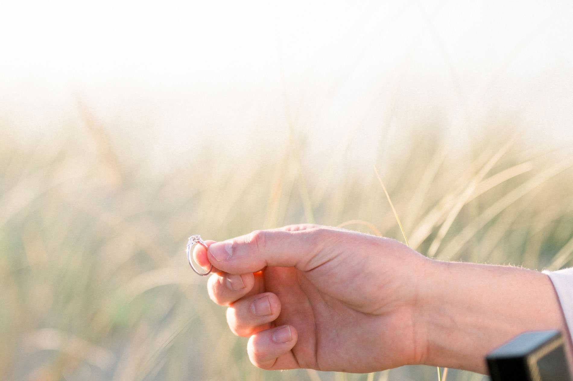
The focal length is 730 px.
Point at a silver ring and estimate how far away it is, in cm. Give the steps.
Location: (189, 252)
Edge pixels: (192, 235), (201, 275)
Size in pixels = √((201 - 192)² + (275 - 235)²) = 41 px
Actual size ≈ 2.2 cm
Distance from the camera = focal length · actual size / size in pixels = 730 · 2.2 / 41 = 39.2 cm
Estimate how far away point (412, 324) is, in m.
0.418
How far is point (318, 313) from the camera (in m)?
0.448
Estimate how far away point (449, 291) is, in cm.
40.9
